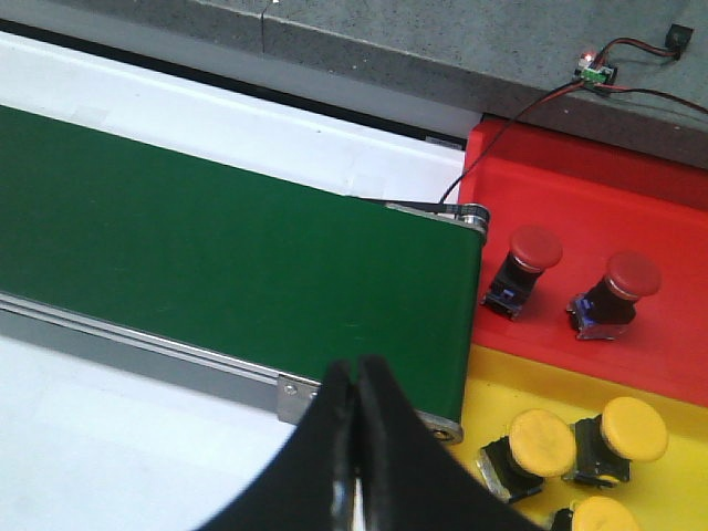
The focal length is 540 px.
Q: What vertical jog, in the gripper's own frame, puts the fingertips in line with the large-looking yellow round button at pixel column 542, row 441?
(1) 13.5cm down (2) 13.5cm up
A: (1)
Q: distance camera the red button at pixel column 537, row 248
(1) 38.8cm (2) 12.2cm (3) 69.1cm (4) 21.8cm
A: (1)
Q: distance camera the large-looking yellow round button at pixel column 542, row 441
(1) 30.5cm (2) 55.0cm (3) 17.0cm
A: (1)
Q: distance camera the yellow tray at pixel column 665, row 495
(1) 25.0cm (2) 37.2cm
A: (2)
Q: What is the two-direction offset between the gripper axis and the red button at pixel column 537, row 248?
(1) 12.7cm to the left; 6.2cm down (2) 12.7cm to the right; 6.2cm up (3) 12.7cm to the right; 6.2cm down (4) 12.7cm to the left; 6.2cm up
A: (3)
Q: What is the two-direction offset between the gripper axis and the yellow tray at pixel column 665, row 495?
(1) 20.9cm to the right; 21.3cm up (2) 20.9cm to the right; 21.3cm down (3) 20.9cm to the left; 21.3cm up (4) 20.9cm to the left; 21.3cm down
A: (2)
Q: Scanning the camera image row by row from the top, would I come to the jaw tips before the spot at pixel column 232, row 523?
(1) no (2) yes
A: (2)
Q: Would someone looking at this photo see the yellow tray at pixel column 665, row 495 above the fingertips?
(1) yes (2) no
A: (2)
